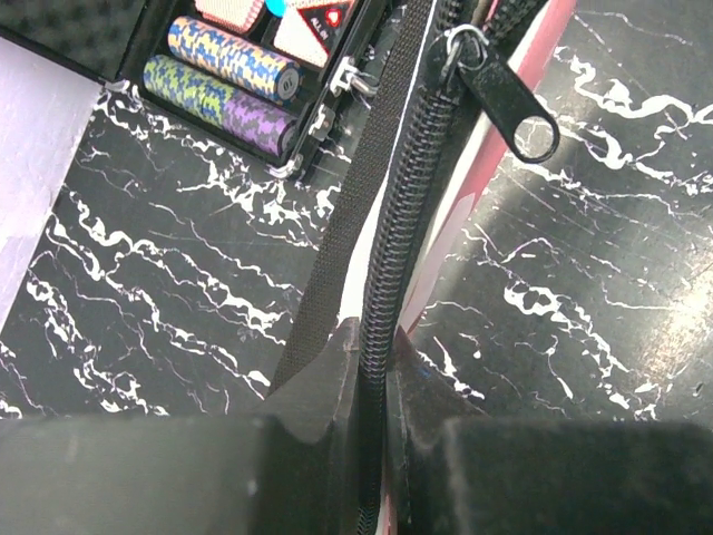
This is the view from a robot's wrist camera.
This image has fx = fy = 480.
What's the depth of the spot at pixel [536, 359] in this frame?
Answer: 0.377 m
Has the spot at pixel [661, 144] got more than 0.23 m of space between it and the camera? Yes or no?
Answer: yes
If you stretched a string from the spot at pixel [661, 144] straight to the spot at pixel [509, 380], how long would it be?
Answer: 0.215 m
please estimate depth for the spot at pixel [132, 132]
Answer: 0.543 m
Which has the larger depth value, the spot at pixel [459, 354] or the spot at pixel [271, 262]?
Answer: the spot at pixel [271, 262]
